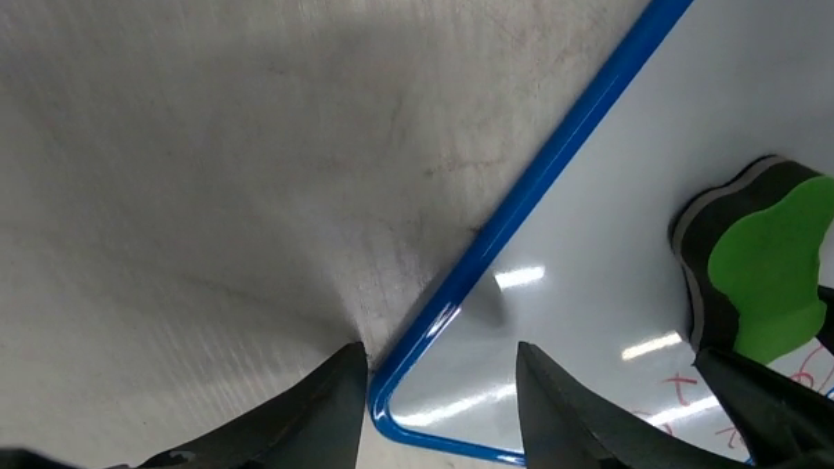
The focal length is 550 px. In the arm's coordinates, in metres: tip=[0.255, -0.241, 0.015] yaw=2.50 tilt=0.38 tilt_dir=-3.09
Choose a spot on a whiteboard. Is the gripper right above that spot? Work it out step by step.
Whiteboard: pixel (769, 67)
Going straight down, the gripper lands at: (418, 337)
Offset right in the image ≈ 0.085 m
Offset up in the image ≈ 0.071 m
Image right, in the arm's axes = (cos(yaw), sin(yaw)) = (cos(2.50), sin(2.50)) = (-0.801, 0.598)
Image up, in the arm's axes = (-sin(yaw), cos(yaw)) = (-0.598, -0.801)
Move = offset right · image right + offset up · image up = 0.085 · (-0.801, 0.598) + 0.071 · (-0.598, -0.801) = (-0.111, -0.006) m
Target = tip + move = (0.255, -0.241) + (-0.111, -0.006) = (0.144, -0.247) m
Length of the move = √((-0.111)² + (-0.006)²) = 0.111 m
Lined up (within 0.02 m)? 0.111 ≥ 0.02, so no
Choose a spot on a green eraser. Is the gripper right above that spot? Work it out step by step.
Green eraser: pixel (748, 237)
Going straight down, the gripper lands at: (418, 337)
Offset right in the image ≈ 0.084 m
Offset up in the image ≈ 0.031 m
Image right, in the arm's axes = (cos(yaw), sin(yaw)) = (cos(2.50), sin(2.50)) = (-0.801, 0.598)
Image up, in the arm's axes = (-sin(yaw), cos(yaw)) = (-0.598, -0.801)
Move = offset right · image right + offset up · image up = 0.084 · (-0.801, 0.598) + 0.031 · (-0.598, -0.801) = (-0.086, 0.025) m
Target = tip + move = (0.255, -0.241) + (-0.086, 0.025) = (0.169, -0.216) m
Length of the move = √((-0.086)² + 0.025²) = 0.090 m
Lined up (within 0.02 m)? 0.090 ≥ 0.02, so no
